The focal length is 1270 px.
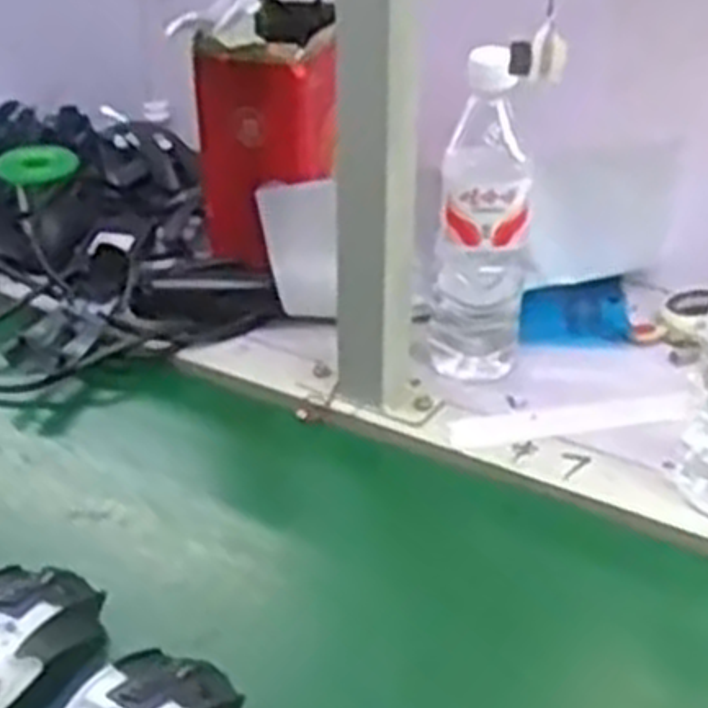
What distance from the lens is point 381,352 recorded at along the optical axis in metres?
0.856

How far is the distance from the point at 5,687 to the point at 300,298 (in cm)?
41.1

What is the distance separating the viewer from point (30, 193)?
1.055 metres

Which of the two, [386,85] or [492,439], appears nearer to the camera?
[386,85]

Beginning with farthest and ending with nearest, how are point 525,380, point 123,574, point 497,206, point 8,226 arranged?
point 8,226, point 525,380, point 497,206, point 123,574

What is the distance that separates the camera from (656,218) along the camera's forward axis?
965 millimetres

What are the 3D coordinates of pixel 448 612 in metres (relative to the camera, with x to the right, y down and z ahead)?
(0.058, 0.159, 0.774)

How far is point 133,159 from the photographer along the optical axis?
1.120 m

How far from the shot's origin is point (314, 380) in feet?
2.934

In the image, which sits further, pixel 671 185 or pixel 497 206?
pixel 671 185

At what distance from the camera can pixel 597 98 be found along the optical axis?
913mm

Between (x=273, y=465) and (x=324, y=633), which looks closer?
(x=324, y=633)

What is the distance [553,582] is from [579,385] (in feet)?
0.599

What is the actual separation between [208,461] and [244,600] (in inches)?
6.55

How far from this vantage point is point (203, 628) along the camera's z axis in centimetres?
70.8

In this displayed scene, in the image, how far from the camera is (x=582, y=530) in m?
0.794

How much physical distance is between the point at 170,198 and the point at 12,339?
0.771 feet

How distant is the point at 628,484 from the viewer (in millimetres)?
810

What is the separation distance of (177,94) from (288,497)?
0.486 meters

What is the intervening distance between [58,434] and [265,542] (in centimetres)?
22.1

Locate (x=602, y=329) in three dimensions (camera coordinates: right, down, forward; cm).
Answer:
(18.8, -1.8, 97.5)

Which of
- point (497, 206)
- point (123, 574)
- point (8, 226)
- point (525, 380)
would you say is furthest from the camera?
point (8, 226)

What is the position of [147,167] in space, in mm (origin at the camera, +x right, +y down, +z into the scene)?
(-180, -162, 1121)
